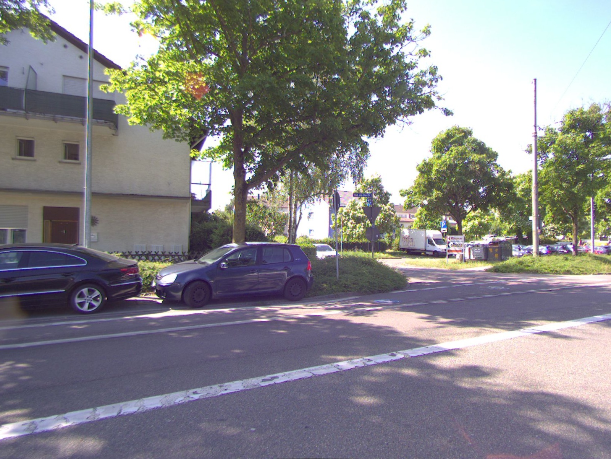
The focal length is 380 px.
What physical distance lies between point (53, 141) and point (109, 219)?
3764 mm

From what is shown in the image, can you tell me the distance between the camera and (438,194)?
26194 millimetres

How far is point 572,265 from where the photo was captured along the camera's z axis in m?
19.5

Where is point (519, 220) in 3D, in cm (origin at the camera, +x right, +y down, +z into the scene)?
(3372, -134, 5814)

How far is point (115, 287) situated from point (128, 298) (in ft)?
3.91

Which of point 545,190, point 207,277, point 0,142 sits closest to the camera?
point 207,277

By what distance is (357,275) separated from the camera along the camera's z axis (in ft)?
39.0

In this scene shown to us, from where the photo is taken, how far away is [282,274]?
32.4 ft

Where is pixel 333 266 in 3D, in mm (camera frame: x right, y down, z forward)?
(998, 1256, 13365)

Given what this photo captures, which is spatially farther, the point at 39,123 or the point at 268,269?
the point at 39,123

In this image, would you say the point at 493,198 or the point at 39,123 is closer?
the point at 39,123

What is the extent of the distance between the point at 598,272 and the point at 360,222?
26.7 m

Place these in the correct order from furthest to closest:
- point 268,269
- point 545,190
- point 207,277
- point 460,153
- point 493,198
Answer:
point 493,198 > point 460,153 > point 545,190 > point 268,269 > point 207,277

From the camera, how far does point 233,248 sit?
375 inches

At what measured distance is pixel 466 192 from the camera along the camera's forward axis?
101 feet

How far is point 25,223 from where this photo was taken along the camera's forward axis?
1587cm

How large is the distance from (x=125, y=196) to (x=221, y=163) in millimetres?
4868

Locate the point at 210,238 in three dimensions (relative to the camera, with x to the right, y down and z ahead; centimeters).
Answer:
(-465, 41, 1855)

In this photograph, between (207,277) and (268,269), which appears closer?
(207,277)

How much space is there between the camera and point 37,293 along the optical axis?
299 inches

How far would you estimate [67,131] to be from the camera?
1643cm

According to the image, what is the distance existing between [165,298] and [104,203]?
31.2 ft

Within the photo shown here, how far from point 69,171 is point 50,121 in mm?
1996
